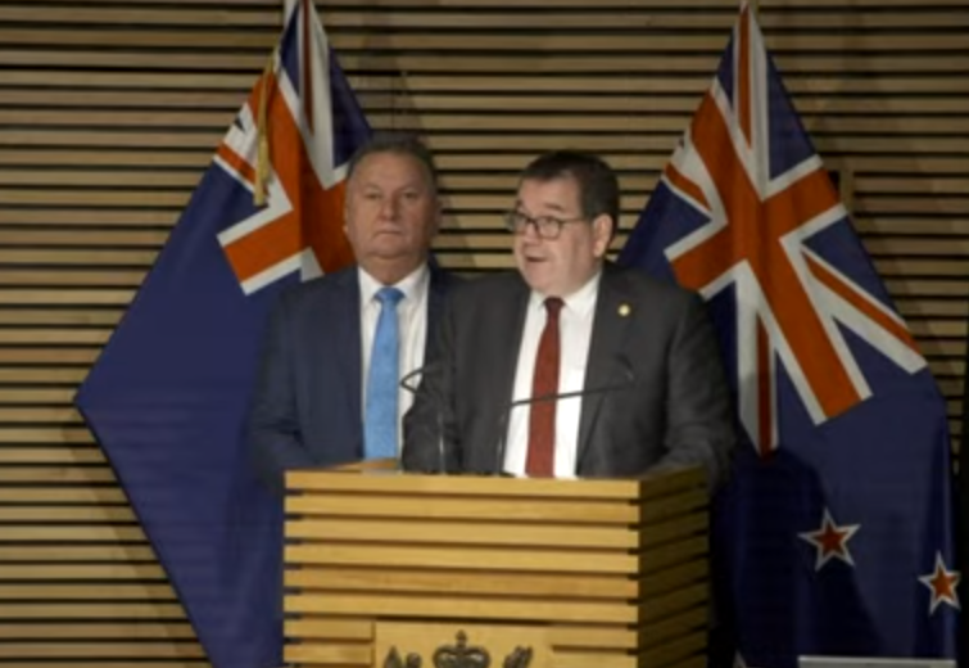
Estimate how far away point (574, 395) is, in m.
11.578
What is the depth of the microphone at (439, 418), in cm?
1166.4
